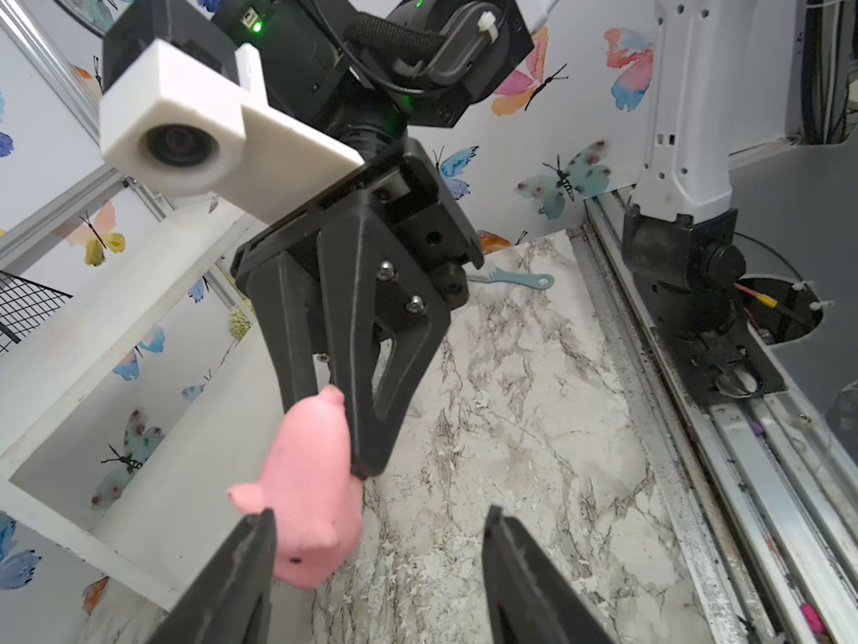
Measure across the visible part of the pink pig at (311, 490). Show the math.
Physical size ≈ 3.7 cm
Edges: (278, 432), (348, 554)
Apparent size = √((348 - 278)² + (554 - 432)²) = 141 px
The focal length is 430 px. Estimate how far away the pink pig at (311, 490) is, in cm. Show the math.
Depth = focal length × physical size / apparent size = 430 × 3.7 / 141 = 11.3 cm
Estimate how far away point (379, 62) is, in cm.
20.8
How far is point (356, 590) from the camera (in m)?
0.44
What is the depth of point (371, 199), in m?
0.15
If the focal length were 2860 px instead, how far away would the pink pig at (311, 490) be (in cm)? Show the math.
Depth = focal length × physical size / apparent size = 2860 × 3.7 / 141 = 75.0 cm
